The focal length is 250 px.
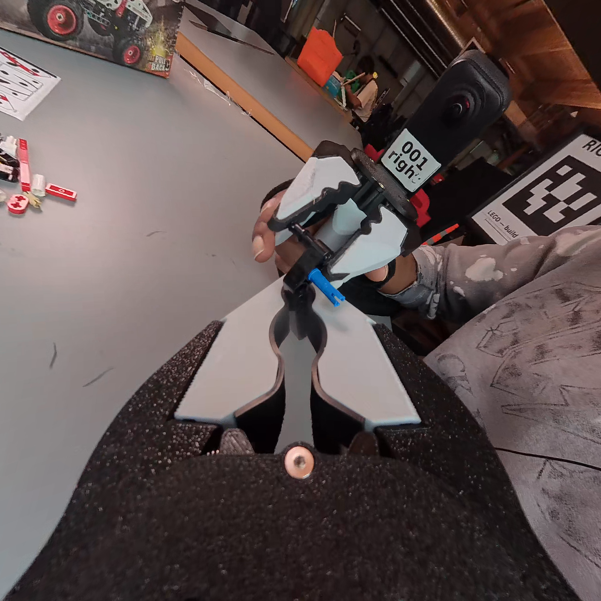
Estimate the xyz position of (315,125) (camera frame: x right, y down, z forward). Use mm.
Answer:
(49, -549, 790)

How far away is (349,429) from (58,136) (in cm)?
32.9

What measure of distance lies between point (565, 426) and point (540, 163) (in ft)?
2.427

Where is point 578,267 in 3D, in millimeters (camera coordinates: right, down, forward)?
(296, -35, 268)

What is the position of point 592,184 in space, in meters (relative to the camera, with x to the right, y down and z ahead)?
(0.637, -0.254, 0.551)

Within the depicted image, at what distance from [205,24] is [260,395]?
1.012 metres

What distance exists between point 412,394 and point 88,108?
39.6 centimetres

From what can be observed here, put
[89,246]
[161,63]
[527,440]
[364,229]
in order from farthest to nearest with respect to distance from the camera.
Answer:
[161,63], [527,440], [89,246], [364,229]

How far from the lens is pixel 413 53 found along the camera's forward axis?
4781 millimetres

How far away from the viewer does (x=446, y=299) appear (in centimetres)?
38.6

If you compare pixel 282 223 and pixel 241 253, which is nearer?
pixel 282 223

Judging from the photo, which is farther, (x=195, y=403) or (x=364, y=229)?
(x=364, y=229)

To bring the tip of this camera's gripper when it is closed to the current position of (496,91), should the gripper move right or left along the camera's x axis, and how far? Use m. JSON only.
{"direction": "right", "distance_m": 0.117}

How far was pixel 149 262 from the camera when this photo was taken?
205 millimetres

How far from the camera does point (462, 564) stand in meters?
0.040

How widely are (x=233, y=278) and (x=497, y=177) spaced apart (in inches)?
47.51

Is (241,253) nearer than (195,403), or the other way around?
(195,403)

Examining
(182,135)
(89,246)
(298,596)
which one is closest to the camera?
(298,596)

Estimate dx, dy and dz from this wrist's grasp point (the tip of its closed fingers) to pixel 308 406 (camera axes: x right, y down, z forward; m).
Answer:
(0.007, 0.105, 0.064)

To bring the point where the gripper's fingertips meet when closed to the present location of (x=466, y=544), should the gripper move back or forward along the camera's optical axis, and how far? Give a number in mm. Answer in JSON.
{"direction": "back", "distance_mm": 111}

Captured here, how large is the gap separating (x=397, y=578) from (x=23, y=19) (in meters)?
0.496

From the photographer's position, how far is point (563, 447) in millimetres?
190

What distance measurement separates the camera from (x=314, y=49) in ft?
6.895

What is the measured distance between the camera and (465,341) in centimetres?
30.2

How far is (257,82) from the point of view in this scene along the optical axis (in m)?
0.645

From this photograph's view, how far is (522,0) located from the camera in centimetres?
398.8

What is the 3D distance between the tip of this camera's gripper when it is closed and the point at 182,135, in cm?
33.3
